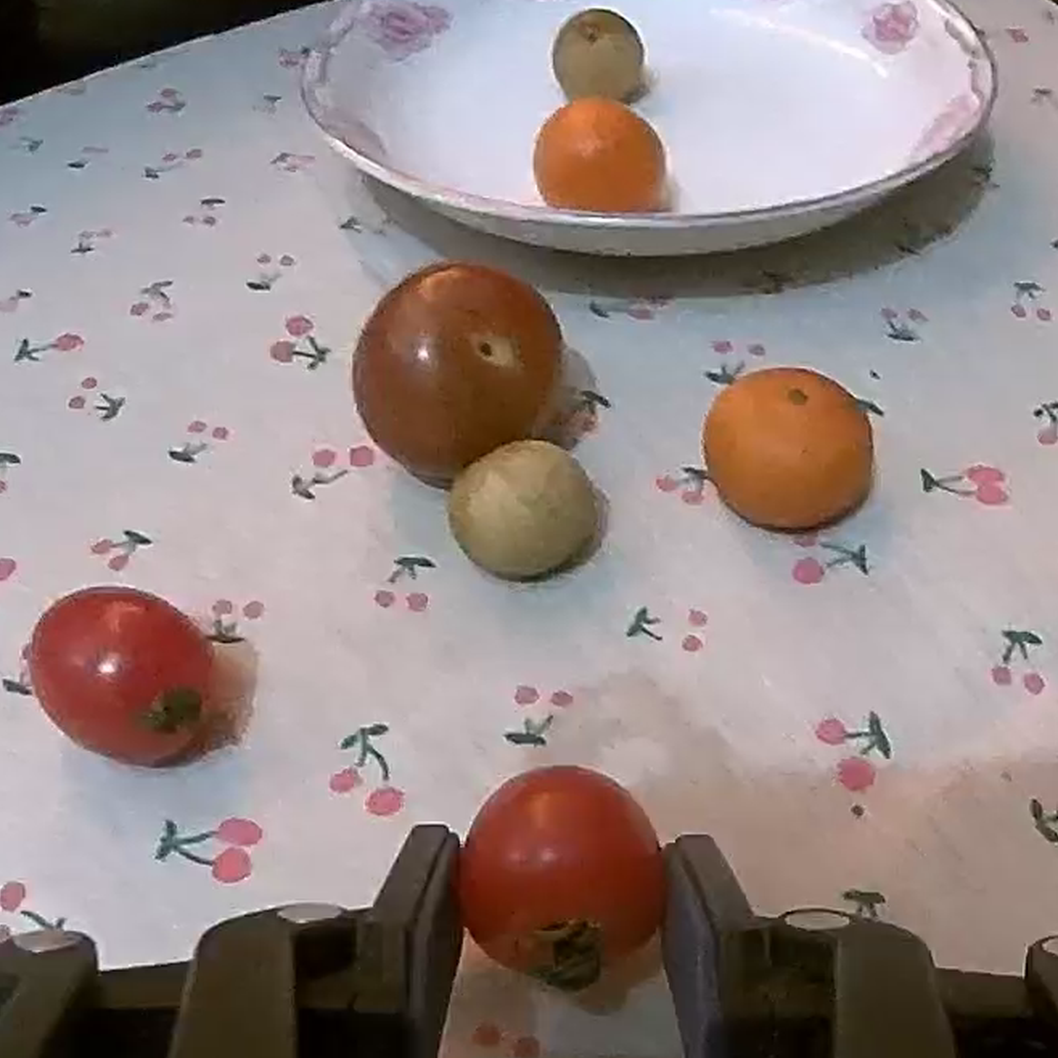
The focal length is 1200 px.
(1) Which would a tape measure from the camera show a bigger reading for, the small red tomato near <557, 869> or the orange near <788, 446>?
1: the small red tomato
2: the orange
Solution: 2
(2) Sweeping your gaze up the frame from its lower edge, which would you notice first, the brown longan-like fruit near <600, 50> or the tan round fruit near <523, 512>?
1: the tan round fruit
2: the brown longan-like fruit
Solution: 1
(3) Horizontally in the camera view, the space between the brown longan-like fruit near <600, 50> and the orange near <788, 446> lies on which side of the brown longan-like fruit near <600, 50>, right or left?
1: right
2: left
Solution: 1
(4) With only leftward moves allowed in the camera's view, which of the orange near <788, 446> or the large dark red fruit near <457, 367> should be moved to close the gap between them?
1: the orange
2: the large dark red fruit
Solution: 1
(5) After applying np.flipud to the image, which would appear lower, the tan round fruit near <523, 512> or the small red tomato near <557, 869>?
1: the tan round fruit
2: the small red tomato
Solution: 1
